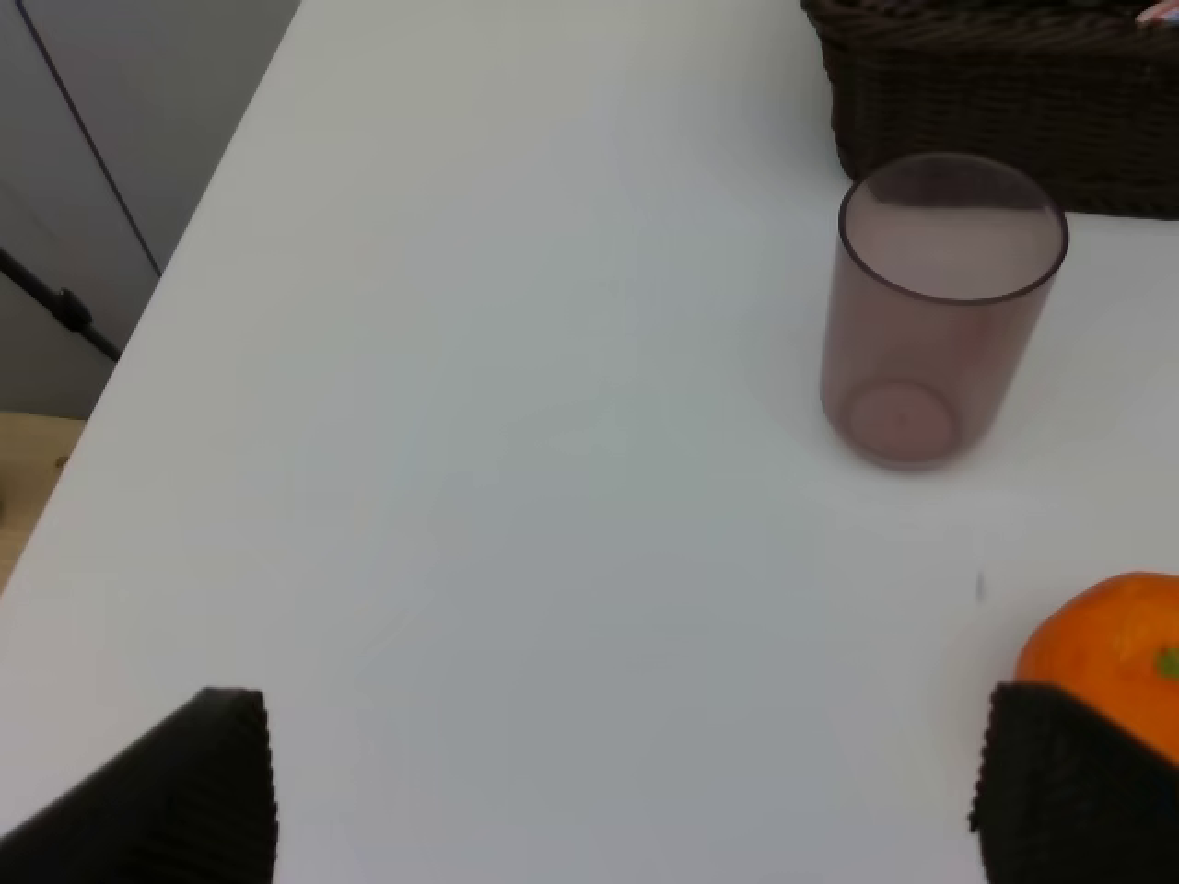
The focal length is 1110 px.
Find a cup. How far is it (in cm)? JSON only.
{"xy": [944, 306], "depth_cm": 33.8}
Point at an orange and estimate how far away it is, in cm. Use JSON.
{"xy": [1108, 656], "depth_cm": 31.8}
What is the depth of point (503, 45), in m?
0.56
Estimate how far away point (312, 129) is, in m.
0.53
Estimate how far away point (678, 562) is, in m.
0.40
